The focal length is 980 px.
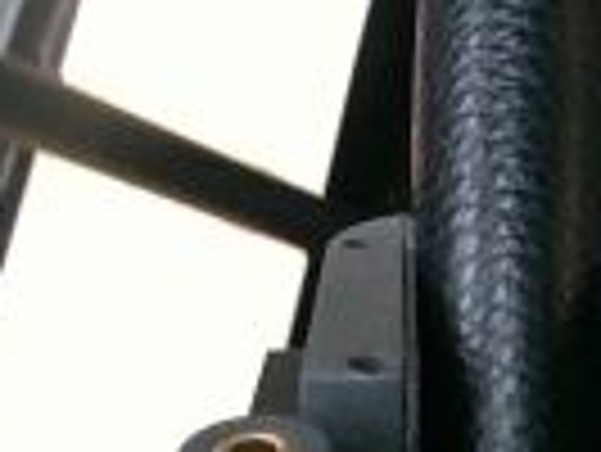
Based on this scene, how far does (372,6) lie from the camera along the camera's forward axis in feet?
0.68

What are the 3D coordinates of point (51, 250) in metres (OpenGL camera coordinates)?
(-0.087, -0.009, -0.358)

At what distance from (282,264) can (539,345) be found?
6.75 inches

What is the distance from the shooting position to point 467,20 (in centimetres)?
10.8

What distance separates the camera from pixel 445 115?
0.10 metres

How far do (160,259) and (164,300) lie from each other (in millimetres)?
14

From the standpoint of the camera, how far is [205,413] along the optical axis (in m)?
0.27

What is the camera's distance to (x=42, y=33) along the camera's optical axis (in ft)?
5.11

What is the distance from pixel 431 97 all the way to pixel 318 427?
0.150 ft

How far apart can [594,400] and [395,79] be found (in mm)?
125

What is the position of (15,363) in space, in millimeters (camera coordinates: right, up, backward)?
(-98, -48, -354)

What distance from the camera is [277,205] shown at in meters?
0.18

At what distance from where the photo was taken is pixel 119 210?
0.33 m

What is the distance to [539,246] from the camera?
0.09 metres

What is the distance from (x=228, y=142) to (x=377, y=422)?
8.84 inches

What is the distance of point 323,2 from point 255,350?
0.10 m

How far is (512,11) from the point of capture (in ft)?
0.35

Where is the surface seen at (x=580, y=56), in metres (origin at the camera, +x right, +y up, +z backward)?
(0.031, 0.019, -0.105)
